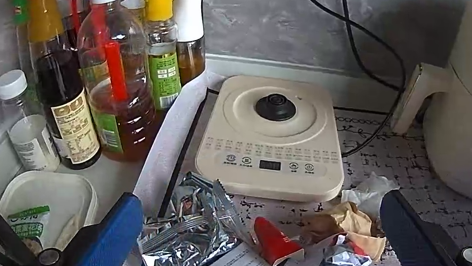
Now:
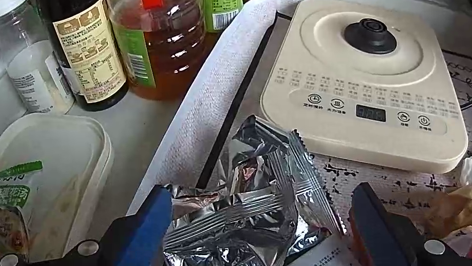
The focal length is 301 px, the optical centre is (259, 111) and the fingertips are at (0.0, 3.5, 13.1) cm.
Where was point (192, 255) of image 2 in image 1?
[159, 256]
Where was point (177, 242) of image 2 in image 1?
[150, 247]
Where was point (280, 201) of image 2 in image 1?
[207, 219]
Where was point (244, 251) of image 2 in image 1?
[190, 250]
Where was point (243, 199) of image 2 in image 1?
[186, 219]
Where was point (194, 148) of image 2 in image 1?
[154, 193]
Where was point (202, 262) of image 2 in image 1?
[165, 260]
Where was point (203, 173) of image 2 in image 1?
[161, 208]
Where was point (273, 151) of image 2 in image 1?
[203, 192]
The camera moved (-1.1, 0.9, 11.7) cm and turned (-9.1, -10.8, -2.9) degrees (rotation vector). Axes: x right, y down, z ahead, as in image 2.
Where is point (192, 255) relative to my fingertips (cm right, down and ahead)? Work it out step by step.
Same point in image 1: (159, 256)
Lens distortion: too large to triangulate
Depth by eye ≈ 13.8 cm
Right of the camera ≈ -3.4 cm
Down from the camera ≈ 7.4 cm
Offset = (right, down, depth) − fingertips = (-3.4, 7.4, 13.8) − (0.0, 3.5, 13.1) = (-3.4, 3.9, 0.7) cm
If I closed now, would that point be between the fingertips? no
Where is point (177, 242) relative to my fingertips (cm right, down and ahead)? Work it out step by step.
Same point in image 1: (150, 247)
Lens distortion: too large to triangulate
Depth by eye ≈ 13.8 cm
Right of the camera ≈ -4.1 cm
Down from the camera ≈ 6.6 cm
Offset = (right, down, depth) − fingertips = (-4.1, 6.6, 13.8) − (0.0, 3.5, 13.1) = (-4.1, 3.1, 0.7) cm
If I closed now, would that point be between the fingertips? no
